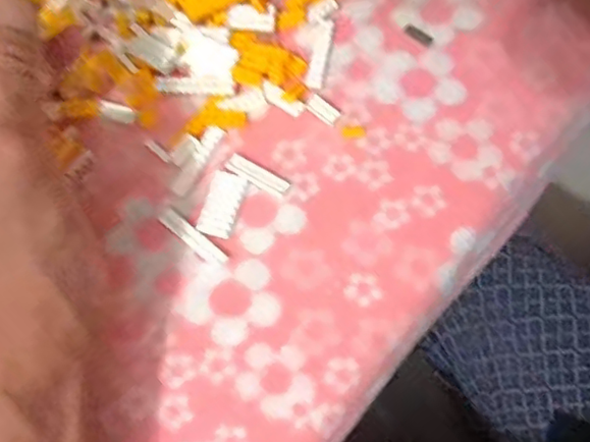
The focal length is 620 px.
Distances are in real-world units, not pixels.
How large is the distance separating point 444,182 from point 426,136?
0.027m

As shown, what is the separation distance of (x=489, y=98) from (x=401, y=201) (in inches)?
2.85

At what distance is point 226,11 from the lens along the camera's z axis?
32.7 centimetres

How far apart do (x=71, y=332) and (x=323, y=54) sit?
18.9cm

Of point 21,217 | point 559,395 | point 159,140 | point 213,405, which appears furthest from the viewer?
point 559,395

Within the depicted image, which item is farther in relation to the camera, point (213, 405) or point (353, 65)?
point (353, 65)

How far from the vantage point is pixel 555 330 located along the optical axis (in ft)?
1.640

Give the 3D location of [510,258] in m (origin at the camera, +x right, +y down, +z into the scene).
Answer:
(0.182, 0.031, 0.520)

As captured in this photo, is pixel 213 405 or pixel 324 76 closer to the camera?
pixel 213 405

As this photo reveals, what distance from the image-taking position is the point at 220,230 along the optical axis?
0.300 meters

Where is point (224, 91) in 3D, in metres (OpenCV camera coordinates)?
(-0.036, -0.066, 0.320)

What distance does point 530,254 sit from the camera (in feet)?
1.725

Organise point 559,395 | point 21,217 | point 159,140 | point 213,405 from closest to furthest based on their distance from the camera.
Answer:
point 21,217 < point 213,405 < point 159,140 < point 559,395

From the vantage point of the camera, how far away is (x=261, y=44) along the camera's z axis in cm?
32.4

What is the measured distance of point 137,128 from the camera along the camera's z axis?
1.045 feet

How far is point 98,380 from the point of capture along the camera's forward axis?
286 millimetres

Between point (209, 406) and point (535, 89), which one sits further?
point (535, 89)

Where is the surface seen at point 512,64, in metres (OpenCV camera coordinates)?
(0.113, -0.081, 0.322)

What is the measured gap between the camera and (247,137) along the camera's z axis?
31.6cm

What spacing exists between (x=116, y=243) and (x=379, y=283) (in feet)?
0.418

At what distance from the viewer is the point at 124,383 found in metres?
0.285

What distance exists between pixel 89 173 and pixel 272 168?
0.091m

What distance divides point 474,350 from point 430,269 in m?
0.274
